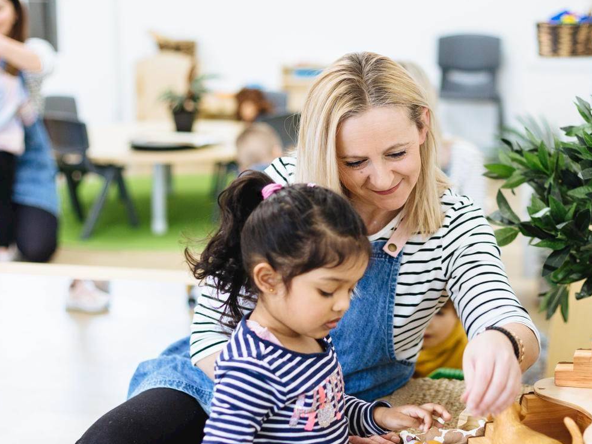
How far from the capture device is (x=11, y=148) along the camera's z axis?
421 centimetres

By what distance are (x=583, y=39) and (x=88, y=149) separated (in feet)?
10.2

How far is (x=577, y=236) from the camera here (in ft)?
5.99

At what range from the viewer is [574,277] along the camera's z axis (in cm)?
188

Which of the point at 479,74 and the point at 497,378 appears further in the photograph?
the point at 479,74

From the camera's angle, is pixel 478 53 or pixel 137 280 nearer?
pixel 137 280

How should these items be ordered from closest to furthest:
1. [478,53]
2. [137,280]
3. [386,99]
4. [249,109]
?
1. [386,99]
2. [137,280]
3. [249,109]
4. [478,53]

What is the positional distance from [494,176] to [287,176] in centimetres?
52

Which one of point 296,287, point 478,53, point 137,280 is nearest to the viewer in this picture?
point 296,287

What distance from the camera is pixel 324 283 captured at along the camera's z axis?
1.35m

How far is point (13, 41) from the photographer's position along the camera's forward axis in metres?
4.14

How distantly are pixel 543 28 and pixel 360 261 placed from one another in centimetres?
280

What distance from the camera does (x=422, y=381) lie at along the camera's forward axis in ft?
6.89

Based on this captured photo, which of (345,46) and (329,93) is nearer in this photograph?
(329,93)

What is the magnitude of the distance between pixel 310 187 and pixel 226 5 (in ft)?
25.9

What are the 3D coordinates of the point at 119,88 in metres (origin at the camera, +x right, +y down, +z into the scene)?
(-1.62, -1.23, 9.35)

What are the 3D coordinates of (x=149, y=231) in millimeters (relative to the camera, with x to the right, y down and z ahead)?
(-898, 56, 6233)

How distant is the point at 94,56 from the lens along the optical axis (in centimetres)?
925

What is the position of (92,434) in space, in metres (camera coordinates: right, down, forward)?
(-0.36, 0.38, 1.81)

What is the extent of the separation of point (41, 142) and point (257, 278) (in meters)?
3.18

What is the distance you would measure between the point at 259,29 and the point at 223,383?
25.8 ft

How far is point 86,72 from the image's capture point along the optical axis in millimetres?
9282

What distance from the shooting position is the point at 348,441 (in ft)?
4.94
